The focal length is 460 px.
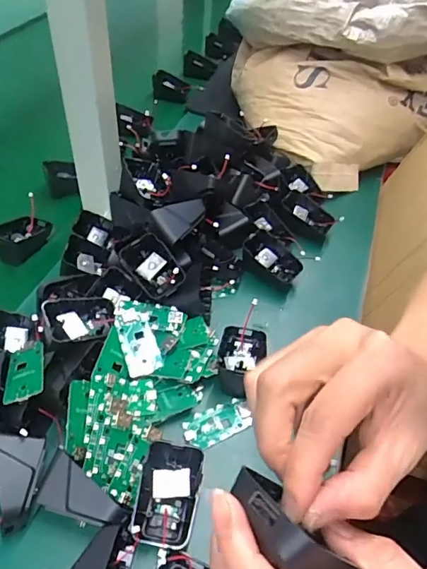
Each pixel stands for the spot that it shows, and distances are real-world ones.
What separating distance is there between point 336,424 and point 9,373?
0.30 meters

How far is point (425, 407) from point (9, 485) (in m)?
0.28

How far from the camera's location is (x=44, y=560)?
1.078 ft

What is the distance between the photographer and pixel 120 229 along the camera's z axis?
1.765 feet

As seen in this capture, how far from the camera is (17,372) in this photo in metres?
0.39

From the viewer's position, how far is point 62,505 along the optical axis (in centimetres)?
32.6

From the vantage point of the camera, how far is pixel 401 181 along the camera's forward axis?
2.131 ft

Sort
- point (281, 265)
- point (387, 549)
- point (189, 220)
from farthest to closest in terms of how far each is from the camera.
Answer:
point (281, 265) → point (189, 220) → point (387, 549)

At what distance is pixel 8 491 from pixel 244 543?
236 millimetres

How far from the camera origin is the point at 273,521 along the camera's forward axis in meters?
0.16

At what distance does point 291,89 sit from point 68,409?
1.860 ft

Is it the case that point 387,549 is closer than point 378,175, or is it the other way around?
point 387,549

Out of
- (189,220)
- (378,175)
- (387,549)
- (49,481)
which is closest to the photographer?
(387,549)

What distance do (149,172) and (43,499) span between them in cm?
35.9

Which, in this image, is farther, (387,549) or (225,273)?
(225,273)

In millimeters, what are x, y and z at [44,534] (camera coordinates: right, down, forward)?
(-127, 187, 341)

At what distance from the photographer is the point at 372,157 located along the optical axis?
68.5cm

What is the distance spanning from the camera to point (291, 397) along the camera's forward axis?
0.19m

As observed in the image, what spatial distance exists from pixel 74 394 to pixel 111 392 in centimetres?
3.0

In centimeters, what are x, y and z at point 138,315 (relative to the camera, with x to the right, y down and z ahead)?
(-7.2, 3.0, 43.9)

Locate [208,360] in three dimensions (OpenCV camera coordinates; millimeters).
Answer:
(-5, 72, 430)

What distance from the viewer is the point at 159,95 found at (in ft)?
2.85

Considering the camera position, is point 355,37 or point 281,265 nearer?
point 281,265
